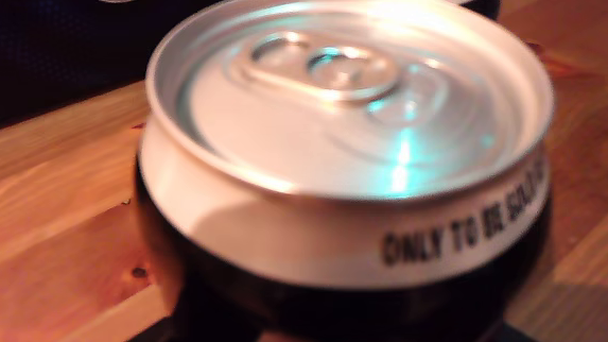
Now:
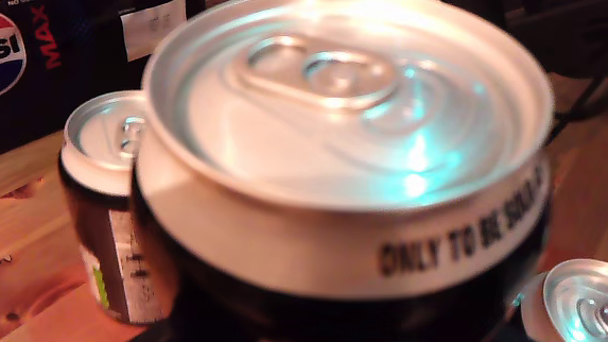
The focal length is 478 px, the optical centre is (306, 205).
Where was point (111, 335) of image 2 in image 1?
hidden
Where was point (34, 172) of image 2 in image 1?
hidden
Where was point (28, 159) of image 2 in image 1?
hidden
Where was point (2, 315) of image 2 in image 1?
[126, 270]
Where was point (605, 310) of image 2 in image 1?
out of view
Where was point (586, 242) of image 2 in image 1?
out of view
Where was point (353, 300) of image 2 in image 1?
moved
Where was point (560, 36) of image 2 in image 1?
out of view
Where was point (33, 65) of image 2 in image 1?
out of view
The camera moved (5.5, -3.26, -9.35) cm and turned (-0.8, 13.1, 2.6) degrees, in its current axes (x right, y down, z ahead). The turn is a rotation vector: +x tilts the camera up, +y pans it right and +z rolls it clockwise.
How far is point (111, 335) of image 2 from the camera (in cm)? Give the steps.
Match in image 1: hidden, so can't triangulate
Estimated depth ≈ 25.5 cm
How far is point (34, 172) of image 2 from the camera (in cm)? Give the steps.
Match in image 1: hidden, so can't triangulate
Estimated depth ≈ 32.9 cm
